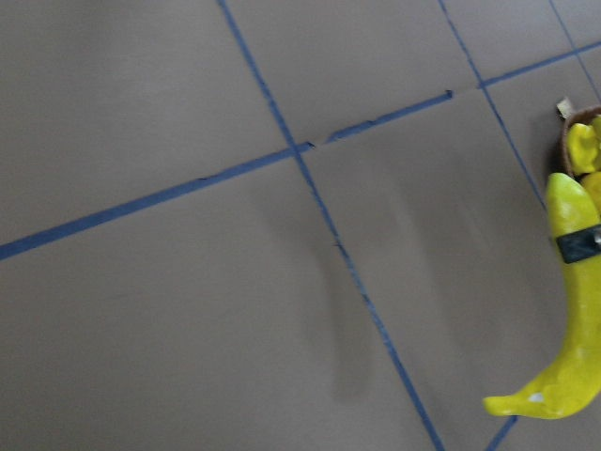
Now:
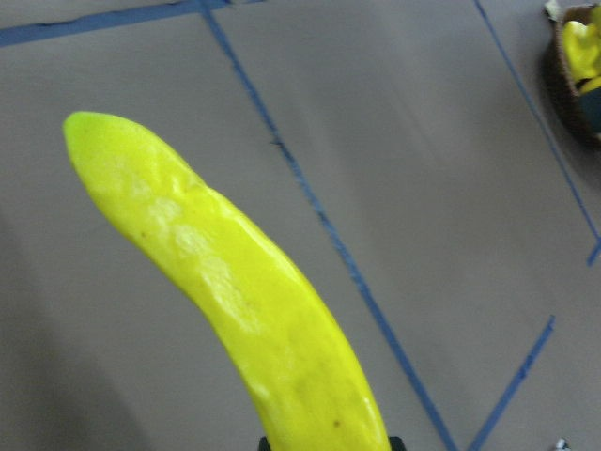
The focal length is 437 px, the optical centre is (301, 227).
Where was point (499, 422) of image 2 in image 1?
out of view
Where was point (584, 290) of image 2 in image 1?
out of view
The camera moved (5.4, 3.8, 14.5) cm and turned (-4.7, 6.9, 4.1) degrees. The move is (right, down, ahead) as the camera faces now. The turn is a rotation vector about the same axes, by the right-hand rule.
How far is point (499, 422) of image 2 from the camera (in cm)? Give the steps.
Same point in image 1: out of view, so can't triangulate
Depth: about 43.0 cm
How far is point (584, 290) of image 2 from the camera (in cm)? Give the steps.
Same point in image 1: out of view, so can't triangulate
Depth: about 61.4 cm
